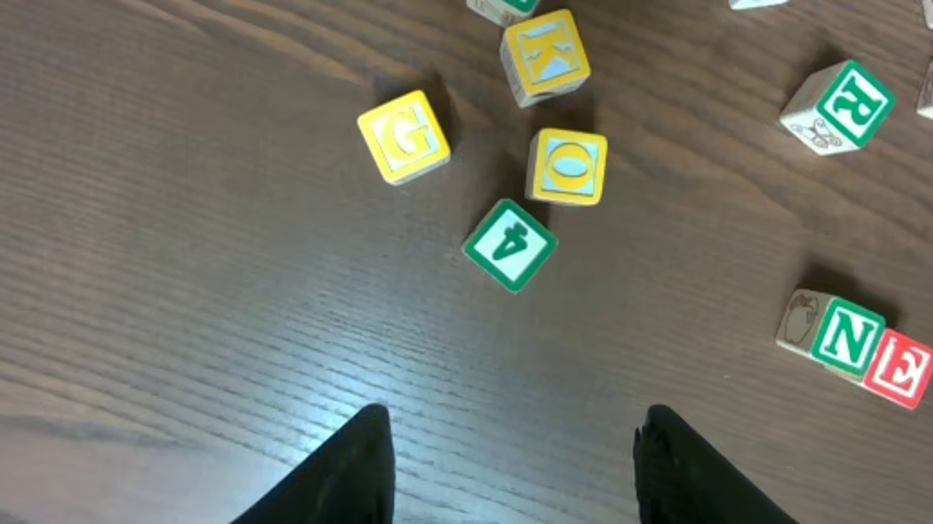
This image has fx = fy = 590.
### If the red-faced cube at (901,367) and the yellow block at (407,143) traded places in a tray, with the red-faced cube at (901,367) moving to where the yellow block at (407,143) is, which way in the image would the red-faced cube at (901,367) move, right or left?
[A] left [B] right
A

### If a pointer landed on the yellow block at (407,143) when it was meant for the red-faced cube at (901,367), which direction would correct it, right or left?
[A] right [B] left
A

